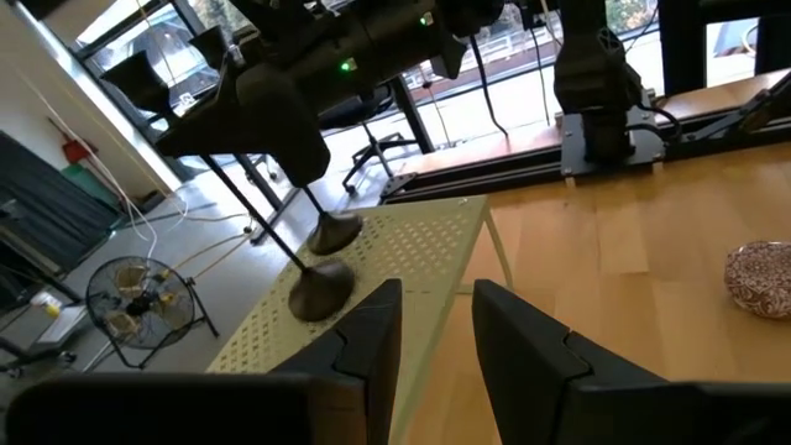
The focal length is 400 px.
The patterned ball sideways from the fingers: how far? [inches] Round it. Tell me briefly. Answer: Around 11in right.
If the gripper moves 4in in the direction it points, is it still short of the patterned ball, or not? Answer: yes
